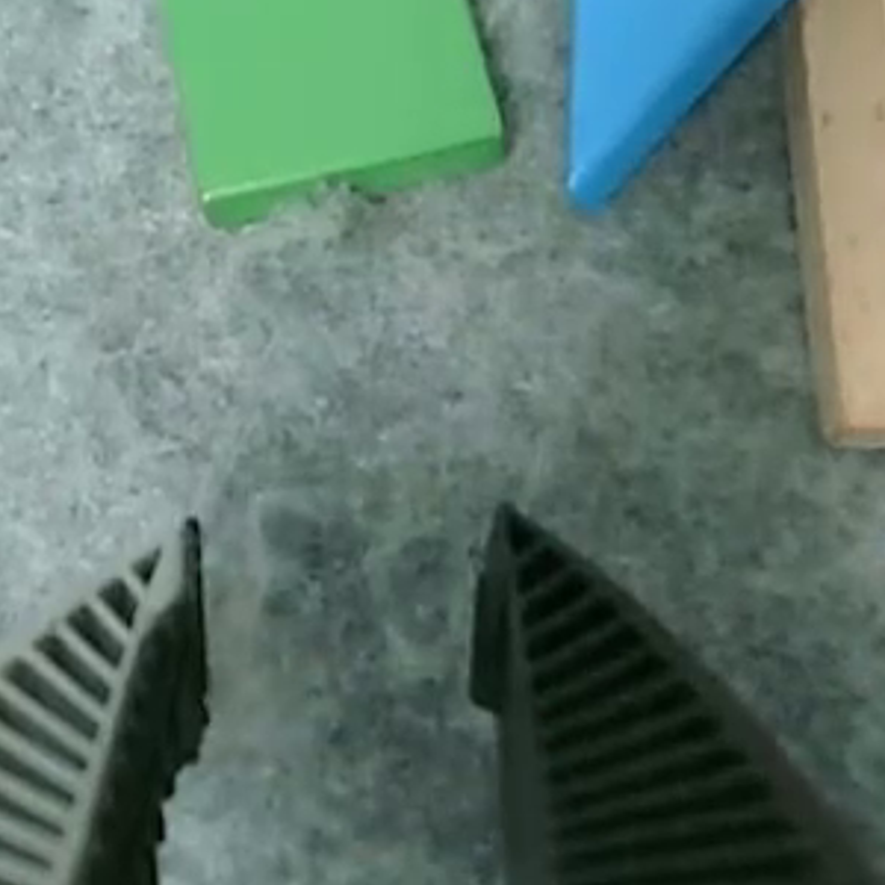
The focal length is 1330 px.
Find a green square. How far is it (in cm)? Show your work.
Position in the image: (323, 25)
Endpoints: (182, 89), (474, 19)
Span in pixels = sqrt((474 - 182)^2 + (89 - 19)^2) = 300 px
Physical span ≈ 3.5 cm
Depth = focal length * physical span / span in pixels = 1330 * 3.5 / 300 = 15.5 cm
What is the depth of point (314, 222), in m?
0.158
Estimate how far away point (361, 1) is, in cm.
15.5
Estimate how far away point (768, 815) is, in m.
0.090
